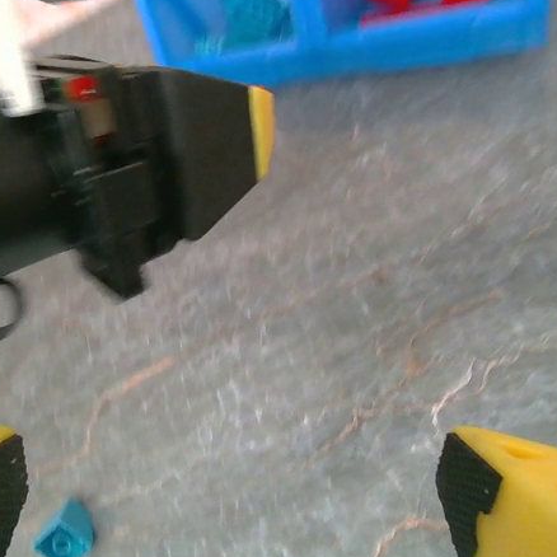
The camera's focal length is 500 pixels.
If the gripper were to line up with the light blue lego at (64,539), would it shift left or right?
Left

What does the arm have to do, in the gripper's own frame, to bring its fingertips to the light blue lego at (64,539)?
12.3cm left, then 27.3cm down, then 17.0cm forward

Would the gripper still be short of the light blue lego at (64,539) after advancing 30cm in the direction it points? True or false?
False

